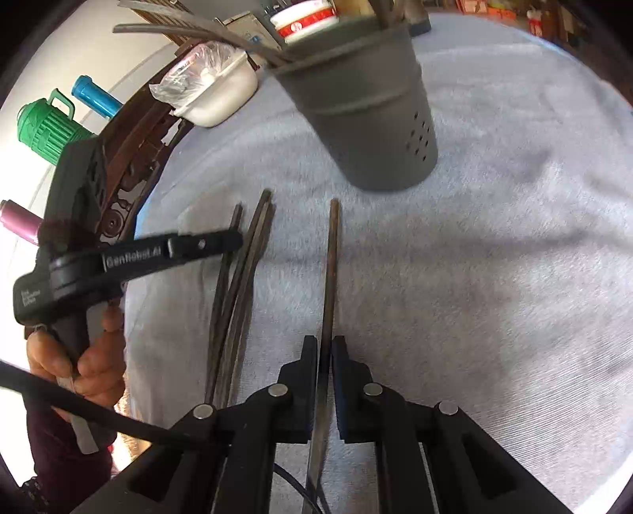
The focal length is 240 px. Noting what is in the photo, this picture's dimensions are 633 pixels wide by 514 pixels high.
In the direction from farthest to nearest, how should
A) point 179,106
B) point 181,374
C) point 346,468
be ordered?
1. point 179,106
2. point 181,374
3. point 346,468

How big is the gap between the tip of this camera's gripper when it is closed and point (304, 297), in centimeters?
3.5

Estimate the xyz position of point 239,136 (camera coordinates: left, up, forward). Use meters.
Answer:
(0.114, 0.201, 0.287)

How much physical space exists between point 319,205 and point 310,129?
0.350 feet

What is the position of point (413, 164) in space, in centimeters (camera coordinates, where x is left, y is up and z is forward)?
(-5.5, 6.8, 12.6)

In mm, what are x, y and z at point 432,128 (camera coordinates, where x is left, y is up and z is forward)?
(-67, 90, 114)

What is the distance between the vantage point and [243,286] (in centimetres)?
17.4

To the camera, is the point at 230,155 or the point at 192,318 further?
the point at 230,155

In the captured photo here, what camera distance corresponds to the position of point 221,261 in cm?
19.6

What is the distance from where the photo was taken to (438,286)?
0.381 feet

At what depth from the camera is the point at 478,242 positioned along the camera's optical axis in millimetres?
112

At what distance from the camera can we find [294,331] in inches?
5.81

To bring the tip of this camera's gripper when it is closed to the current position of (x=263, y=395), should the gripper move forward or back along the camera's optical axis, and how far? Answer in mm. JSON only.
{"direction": "back", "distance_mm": 57}

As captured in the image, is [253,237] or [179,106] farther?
[179,106]

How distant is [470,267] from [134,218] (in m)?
0.59

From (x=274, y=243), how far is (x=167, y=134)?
0.58 m

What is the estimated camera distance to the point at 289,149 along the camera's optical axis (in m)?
0.22

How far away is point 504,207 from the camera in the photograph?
0.11 metres

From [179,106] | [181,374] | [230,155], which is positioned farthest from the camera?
[179,106]

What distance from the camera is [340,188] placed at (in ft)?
0.55

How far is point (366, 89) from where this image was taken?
0.261ft

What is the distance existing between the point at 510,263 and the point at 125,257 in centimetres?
19.5

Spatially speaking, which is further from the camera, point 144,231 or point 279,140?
point 144,231

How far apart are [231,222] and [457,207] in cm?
18.8

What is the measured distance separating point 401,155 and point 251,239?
0.13m

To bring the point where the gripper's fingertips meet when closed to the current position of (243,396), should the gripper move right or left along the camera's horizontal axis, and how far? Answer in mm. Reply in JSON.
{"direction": "left", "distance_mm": 55}

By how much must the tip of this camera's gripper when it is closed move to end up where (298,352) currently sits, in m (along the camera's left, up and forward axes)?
(0.015, -0.008, 0.013)
